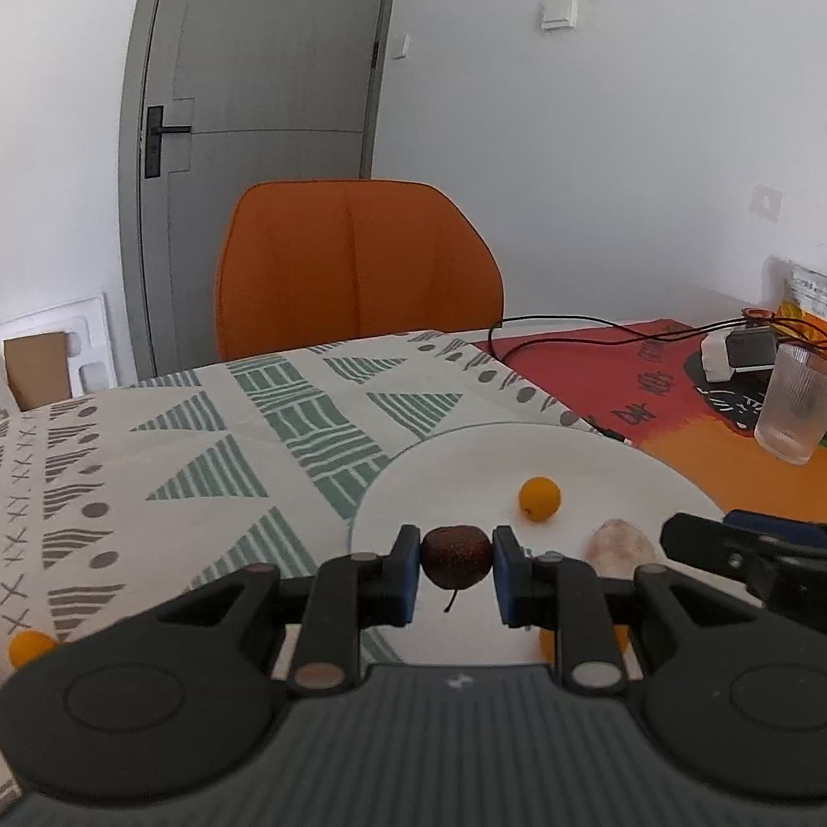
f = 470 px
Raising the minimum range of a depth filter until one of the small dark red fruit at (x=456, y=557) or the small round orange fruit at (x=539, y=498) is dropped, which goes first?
The small dark red fruit
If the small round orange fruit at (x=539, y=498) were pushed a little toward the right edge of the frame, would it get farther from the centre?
Yes
